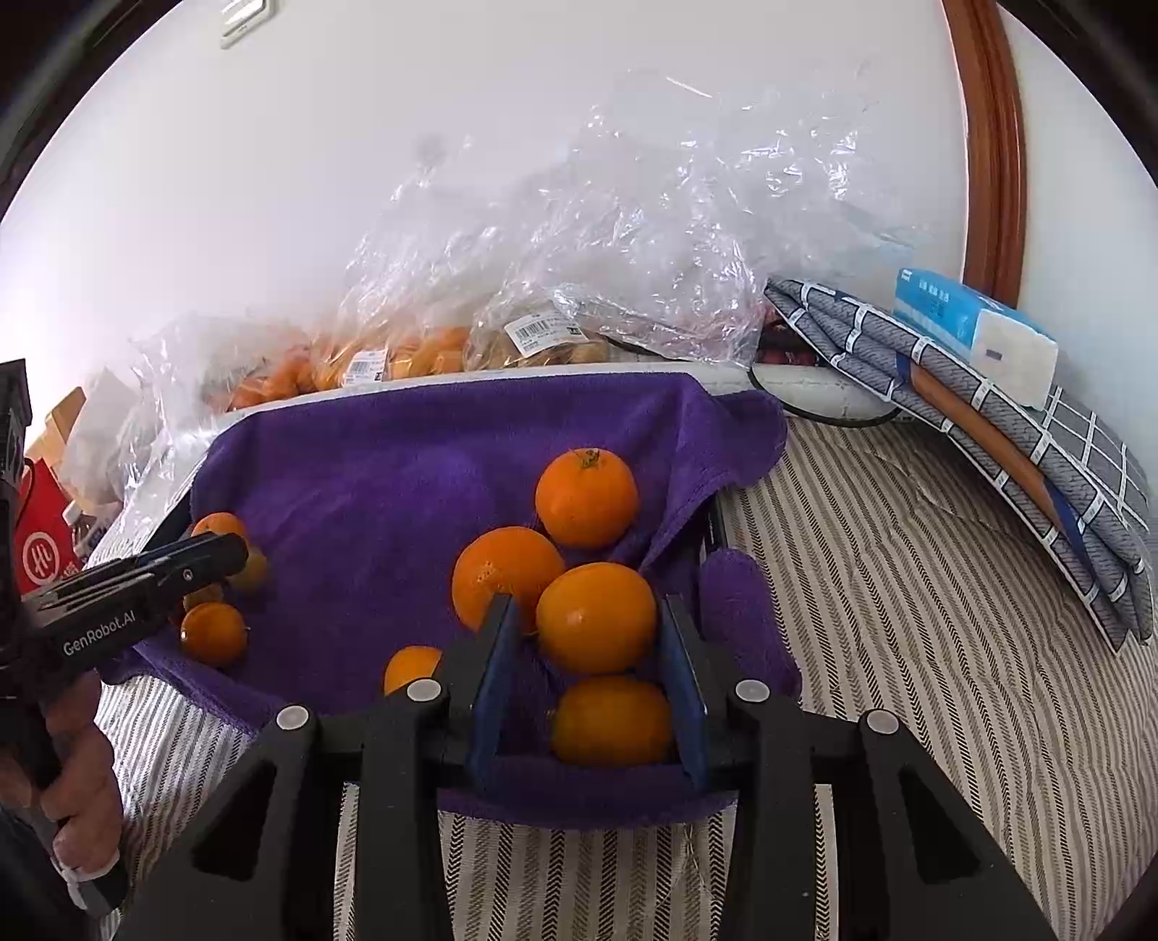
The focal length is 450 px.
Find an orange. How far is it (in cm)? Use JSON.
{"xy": [597, 612], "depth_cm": 10.8}
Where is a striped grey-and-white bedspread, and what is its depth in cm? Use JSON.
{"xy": [918, 602], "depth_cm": 14.8}
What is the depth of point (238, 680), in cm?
14.1
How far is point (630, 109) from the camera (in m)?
0.203
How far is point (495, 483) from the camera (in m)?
0.221
